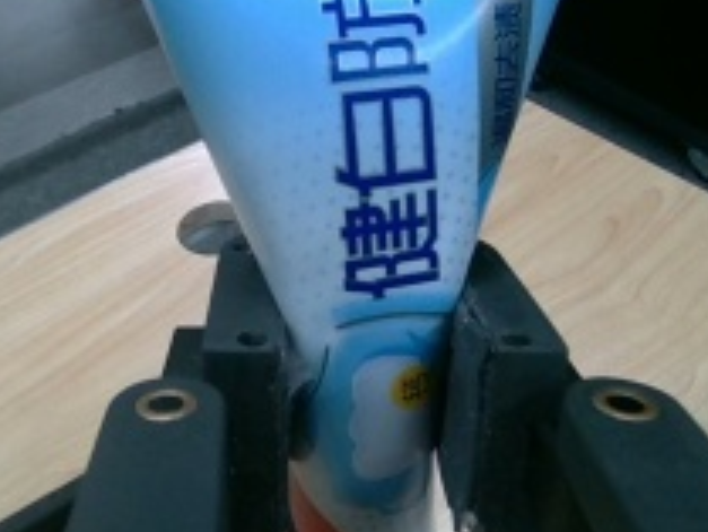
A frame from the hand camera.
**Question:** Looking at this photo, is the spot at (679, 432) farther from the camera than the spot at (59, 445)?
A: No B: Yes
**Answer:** A: No

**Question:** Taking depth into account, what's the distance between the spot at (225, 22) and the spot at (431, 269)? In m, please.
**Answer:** 0.04 meters

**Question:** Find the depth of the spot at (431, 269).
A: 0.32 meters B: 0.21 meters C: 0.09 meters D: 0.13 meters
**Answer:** C: 0.09 meters

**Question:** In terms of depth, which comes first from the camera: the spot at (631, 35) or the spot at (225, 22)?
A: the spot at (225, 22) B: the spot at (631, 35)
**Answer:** A: the spot at (225, 22)

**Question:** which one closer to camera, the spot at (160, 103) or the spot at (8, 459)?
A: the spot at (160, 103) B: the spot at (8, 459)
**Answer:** B: the spot at (8, 459)

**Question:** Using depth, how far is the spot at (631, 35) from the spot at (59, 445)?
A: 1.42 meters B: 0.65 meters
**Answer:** A: 1.42 meters

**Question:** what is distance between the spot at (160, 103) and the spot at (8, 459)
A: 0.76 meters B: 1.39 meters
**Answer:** B: 1.39 meters

